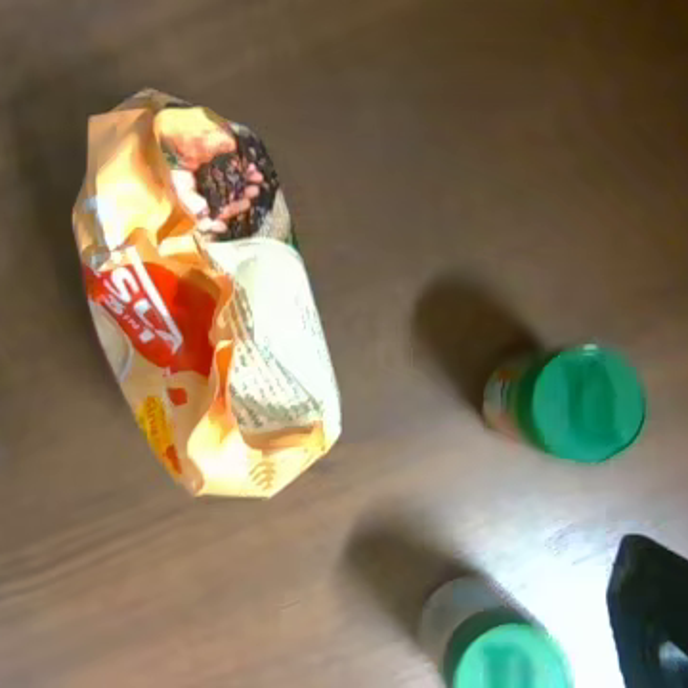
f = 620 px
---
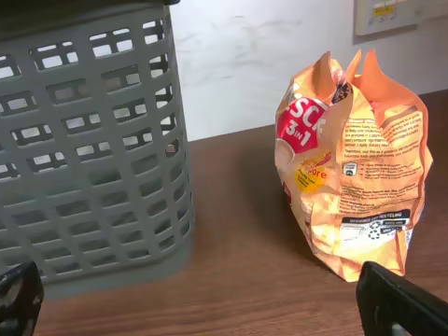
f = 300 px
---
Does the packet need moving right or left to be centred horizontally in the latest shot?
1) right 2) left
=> 2
